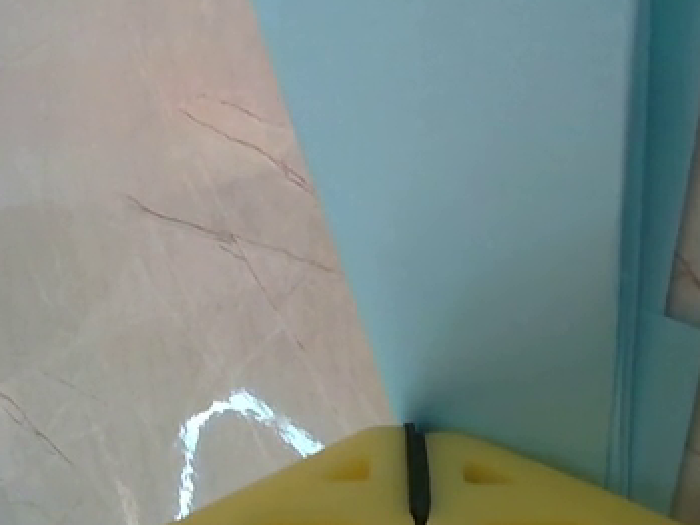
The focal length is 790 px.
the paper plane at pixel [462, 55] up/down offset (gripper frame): Up by 5 centimetres.
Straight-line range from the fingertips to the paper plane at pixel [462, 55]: 5 centimetres.
